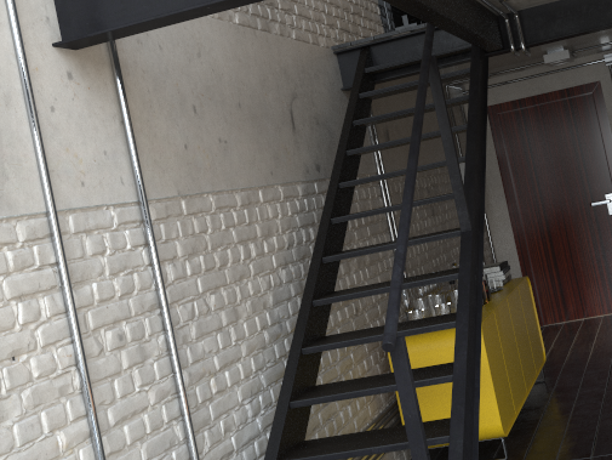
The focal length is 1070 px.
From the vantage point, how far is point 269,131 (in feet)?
17.2

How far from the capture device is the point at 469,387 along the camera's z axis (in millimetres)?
4105

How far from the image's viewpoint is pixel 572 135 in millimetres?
10200

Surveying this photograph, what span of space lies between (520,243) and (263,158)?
5808mm

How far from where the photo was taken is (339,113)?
21.1ft

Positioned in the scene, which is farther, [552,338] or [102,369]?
[552,338]

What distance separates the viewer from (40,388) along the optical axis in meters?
3.14

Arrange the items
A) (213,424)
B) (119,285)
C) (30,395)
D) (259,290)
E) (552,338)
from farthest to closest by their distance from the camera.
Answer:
1. (552,338)
2. (259,290)
3. (213,424)
4. (119,285)
5. (30,395)

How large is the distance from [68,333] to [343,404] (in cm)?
243

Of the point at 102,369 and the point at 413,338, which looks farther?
the point at 413,338

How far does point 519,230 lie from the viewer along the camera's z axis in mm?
10395

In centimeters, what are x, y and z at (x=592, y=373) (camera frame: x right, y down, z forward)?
(207, 104, 771)

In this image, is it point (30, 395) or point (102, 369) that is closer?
point (30, 395)

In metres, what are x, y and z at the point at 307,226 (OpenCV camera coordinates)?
(0.01, -0.02, 5.53)

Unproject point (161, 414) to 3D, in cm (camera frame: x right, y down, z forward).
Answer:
(-49, 62, 376)

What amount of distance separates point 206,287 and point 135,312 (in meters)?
0.58

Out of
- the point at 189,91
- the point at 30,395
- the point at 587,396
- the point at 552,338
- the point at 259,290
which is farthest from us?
the point at 552,338

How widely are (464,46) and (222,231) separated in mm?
2286

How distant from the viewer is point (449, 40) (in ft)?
20.9

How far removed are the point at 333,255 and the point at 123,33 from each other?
1751mm

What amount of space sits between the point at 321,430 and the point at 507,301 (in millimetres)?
2139

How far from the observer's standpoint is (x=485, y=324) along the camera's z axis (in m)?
6.03

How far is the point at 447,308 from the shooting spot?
6.07 meters
